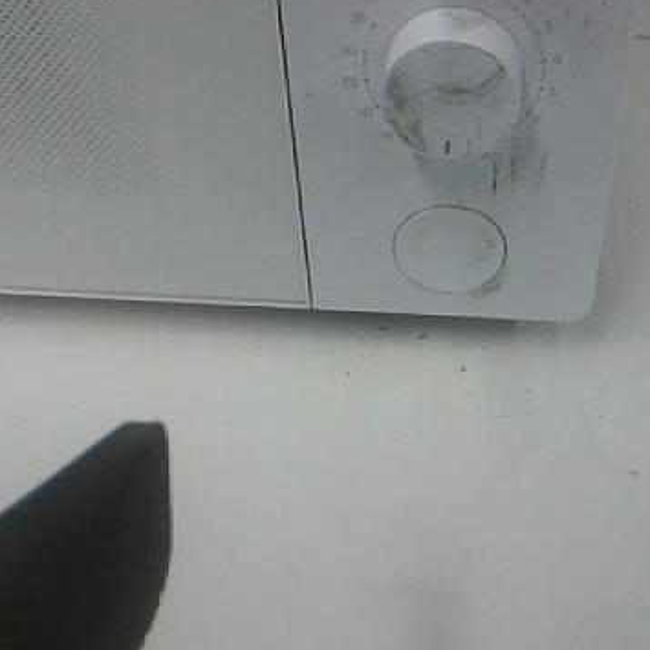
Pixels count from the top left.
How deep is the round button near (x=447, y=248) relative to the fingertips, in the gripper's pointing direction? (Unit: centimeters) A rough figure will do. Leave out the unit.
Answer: 17
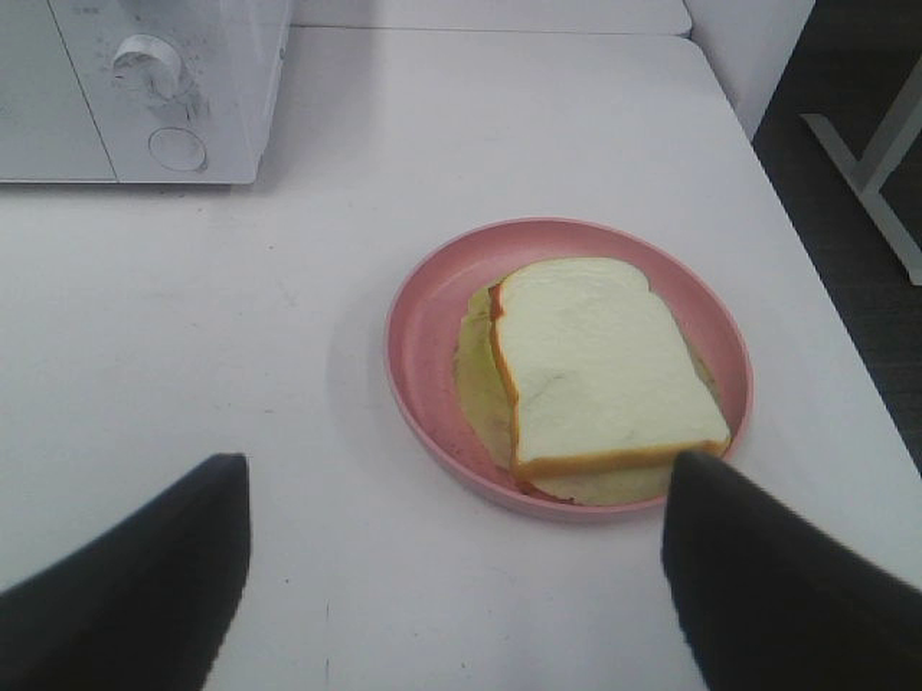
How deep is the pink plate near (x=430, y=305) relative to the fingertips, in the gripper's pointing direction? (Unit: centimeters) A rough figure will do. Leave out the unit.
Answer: 32
